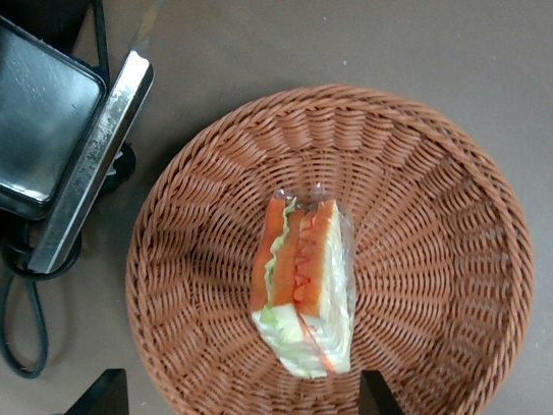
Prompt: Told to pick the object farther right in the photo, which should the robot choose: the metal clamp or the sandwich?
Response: the sandwich

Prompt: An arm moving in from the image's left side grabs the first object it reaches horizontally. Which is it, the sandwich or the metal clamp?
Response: the metal clamp

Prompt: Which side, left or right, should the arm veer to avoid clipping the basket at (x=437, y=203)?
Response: left

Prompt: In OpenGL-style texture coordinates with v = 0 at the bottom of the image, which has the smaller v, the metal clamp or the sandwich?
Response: the sandwich

